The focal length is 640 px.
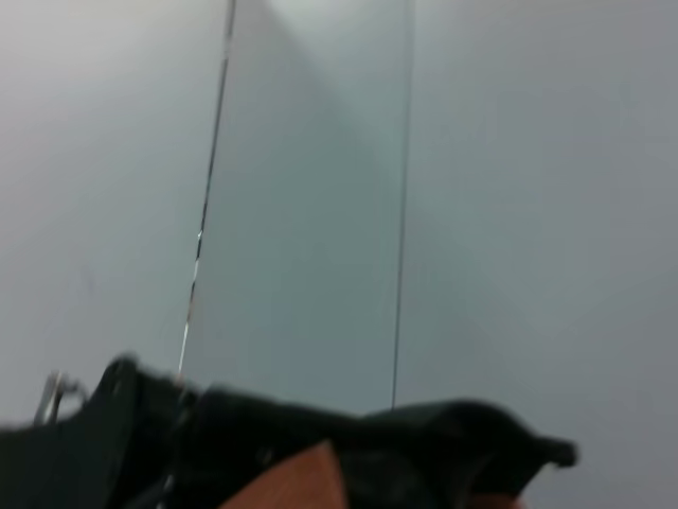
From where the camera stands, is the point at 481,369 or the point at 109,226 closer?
the point at 481,369

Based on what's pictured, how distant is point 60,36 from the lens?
86.7cm

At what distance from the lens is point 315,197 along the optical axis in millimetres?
858

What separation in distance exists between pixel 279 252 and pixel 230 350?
0.501 ft

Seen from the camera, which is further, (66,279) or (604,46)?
(66,279)

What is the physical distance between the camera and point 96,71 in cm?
89.6

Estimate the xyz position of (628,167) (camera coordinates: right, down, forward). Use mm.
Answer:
(247, -78, 567)

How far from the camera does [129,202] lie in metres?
0.908

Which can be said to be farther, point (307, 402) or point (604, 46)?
point (307, 402)

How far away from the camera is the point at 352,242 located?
0.792 meters

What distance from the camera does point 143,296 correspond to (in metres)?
0.909

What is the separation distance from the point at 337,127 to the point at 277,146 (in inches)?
4.68

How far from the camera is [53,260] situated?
829 mm

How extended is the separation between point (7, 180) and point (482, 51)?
590 millimetres

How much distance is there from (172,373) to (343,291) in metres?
0.316

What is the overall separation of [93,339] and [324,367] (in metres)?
0.322

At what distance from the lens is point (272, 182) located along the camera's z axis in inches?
36.41

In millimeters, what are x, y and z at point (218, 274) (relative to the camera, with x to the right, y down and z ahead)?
(-189, 27, 948)

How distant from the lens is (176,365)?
3.069 ft

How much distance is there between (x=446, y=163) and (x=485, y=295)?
16.4cm

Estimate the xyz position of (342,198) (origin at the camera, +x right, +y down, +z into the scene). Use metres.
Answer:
(-0.005, -0.073, 0.821)
